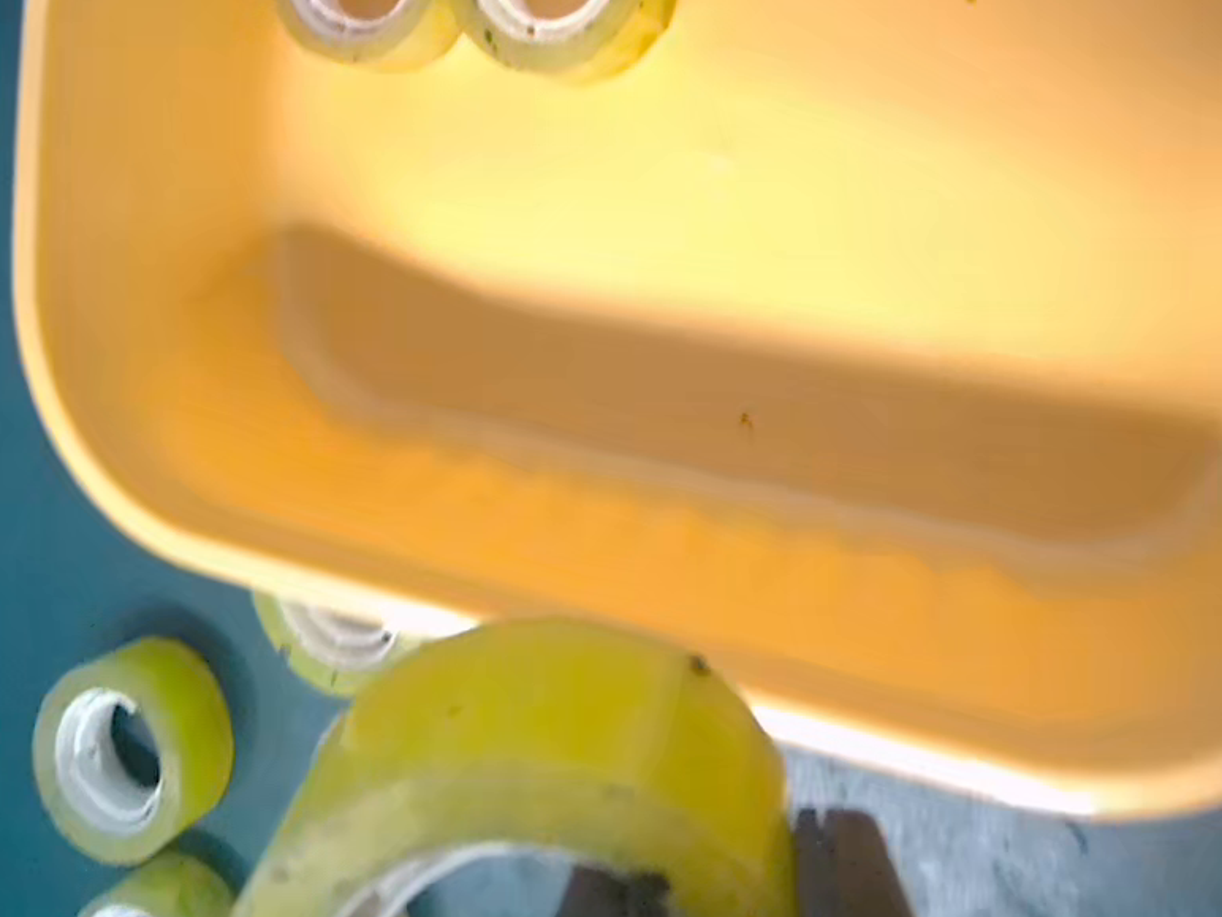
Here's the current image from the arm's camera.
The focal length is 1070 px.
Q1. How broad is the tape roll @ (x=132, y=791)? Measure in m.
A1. 0.053 metres

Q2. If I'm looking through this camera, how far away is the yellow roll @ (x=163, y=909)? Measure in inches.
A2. 10.6 inches

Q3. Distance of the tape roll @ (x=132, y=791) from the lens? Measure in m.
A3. 0.275 metres

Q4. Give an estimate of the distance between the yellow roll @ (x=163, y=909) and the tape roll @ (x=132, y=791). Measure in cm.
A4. 2.8 centimetres

